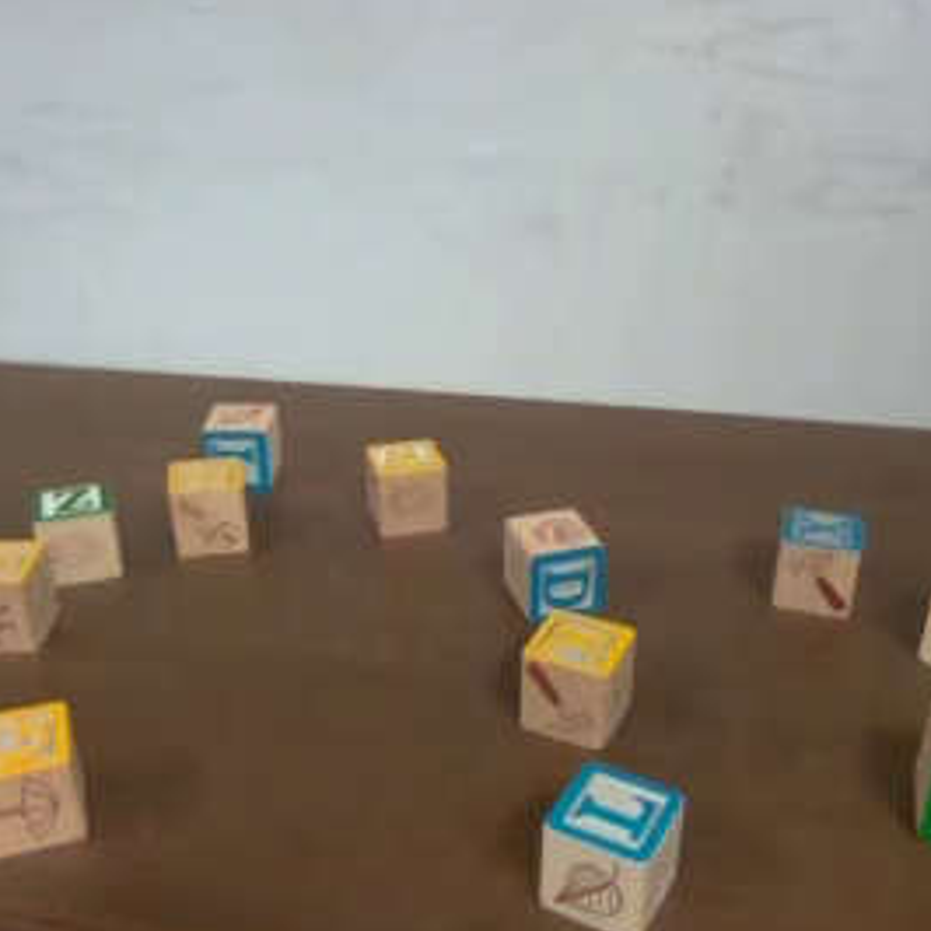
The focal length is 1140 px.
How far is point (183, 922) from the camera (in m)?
0.31
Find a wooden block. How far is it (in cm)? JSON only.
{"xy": [617, 817], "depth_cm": 30.4}
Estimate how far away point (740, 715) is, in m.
0.39
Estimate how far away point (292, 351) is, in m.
0.65
